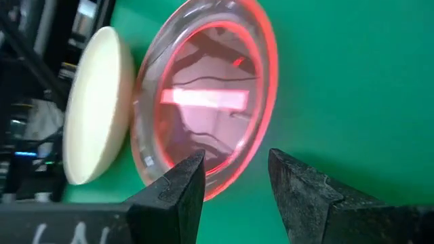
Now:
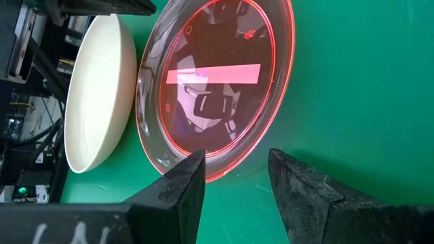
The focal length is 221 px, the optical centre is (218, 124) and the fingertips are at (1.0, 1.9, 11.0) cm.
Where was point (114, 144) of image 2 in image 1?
[112, 156]
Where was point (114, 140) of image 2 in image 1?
[113, 153]
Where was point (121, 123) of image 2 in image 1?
[119, 137]
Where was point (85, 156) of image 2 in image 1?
[85, 168]
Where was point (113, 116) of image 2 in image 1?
[111, 131]
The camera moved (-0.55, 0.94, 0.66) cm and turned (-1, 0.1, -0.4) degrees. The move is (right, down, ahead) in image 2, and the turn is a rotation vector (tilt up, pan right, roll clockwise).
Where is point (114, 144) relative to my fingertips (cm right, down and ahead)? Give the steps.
Match in image 1: (112, 156)
Lens distortion: small
Without the rotation = (112, 156) rotated by (1, -0.1, 0.4) degrees = (112, 151)
Parallax in y = 151 - 144 = 7 px, too small to triangulate
Estimated depth ≈ 24.7 cm
Right of the camera ≈ -11.8 cm
Down from the camera ≈ 2.3 cm
From the fingertips = (right, down, depth) - fingertips = (-11.8, 2.3, 24.7) - (1.0, 1.9, 11.0) = (-12.8, 0.4, 13.7) cm
Between the fingers? no
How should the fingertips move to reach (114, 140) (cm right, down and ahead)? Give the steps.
Match in image 1: (113, 153)
Lens distortion: small
Without the rotation = (113, 153) rotated by (1, -0.1, 0.4) degrees = (113, 148)
Parallax in y = 148 - 140 = 8 px, too small to triangulate
Estimated depth ≈ 24.4 cm
Right of the camera = (x - centre x) * depth / focal length = (114 - 218) * 24.4 / 221 = -11.5 cm
Down from the camera = (y - centre y) * depth / focal length = (140 - 124) * 24.4 / 221 = 1.8 cm
From the fingertips = (right, down, depth) - fingertips = (-11.5, 1.8, 24.4) - (1.0, 1.9, 11.0) = (-12.5, -0.1, 13.4) cm
Between the fingers? no
